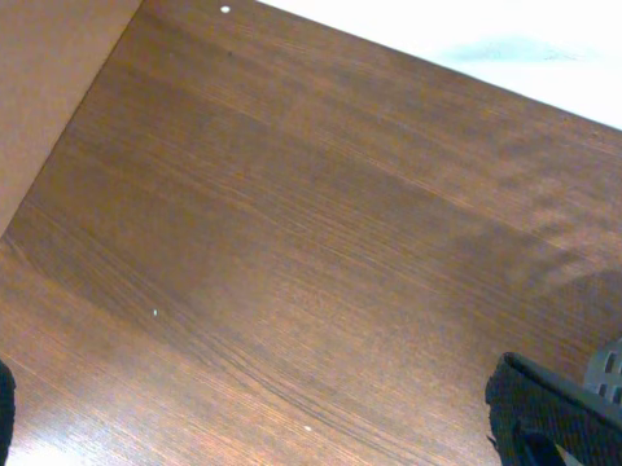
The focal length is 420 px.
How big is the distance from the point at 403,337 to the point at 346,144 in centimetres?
22.2

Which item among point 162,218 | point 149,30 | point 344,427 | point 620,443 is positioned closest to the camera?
point 620,443

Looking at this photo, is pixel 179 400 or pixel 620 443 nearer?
pixel 620 443

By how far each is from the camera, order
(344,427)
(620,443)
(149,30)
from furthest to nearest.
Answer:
(149,30), (344,427), (620,443)

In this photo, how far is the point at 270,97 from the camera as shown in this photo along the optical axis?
0.505 meters

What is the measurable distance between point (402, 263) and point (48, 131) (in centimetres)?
44.5

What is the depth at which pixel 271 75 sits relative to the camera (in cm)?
51.1

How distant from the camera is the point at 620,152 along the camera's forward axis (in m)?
0.481

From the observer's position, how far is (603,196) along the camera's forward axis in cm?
47.1

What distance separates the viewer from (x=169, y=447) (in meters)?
0.423

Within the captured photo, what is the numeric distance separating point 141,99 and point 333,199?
0.272m

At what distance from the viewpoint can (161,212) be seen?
47.8 cm

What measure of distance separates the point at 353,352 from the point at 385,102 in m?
0.286

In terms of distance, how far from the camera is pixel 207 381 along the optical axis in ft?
1.433

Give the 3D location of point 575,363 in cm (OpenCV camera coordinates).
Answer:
(26.1, 12.9, 43.6)

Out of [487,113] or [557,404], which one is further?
[487,113]

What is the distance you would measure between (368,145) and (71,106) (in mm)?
370

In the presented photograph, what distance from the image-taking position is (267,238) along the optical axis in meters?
0.468

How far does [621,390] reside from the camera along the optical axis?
14.69 inches

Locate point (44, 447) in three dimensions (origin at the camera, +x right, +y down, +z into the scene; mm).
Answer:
(-287, 231, 425)

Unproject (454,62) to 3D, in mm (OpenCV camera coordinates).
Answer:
(161, -193, 491)

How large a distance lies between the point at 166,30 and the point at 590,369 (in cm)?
61.4

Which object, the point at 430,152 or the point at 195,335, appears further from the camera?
the point at 430,152
